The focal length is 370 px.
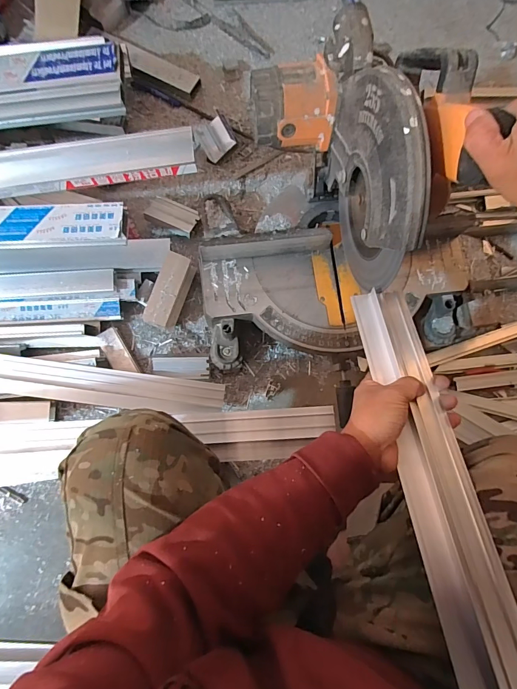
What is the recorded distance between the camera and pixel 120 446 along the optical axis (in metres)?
0.334

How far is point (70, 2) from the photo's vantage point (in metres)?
0.765

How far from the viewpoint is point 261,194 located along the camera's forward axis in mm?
828

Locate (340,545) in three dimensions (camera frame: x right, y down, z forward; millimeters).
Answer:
(143, 349, 634)

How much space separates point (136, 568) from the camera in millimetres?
296

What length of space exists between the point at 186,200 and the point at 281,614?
30.37 inches

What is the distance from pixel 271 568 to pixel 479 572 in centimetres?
19.6

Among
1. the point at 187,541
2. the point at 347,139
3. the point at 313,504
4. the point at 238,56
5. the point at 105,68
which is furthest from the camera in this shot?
the point at 238,56

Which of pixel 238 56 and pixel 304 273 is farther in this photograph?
pixel 238 56

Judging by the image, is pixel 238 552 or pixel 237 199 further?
pixel 237 199

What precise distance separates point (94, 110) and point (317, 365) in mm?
622

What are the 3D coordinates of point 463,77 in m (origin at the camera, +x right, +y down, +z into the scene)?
(0.199, -0.260, 0.356)

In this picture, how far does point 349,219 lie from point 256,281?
0.189 meters

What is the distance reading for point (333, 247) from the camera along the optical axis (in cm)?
67.0

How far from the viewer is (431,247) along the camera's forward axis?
678 millimetres

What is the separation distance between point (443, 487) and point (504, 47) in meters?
1.110

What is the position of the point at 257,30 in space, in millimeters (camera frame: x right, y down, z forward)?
(-2, -756, 880)

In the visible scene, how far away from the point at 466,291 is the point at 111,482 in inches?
26.19

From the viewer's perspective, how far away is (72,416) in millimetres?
744

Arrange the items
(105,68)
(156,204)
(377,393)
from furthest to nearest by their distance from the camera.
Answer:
(156,204) > (105,68) > (377,393)

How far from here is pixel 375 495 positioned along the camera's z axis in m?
0.563

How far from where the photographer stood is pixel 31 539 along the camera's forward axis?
699 mm
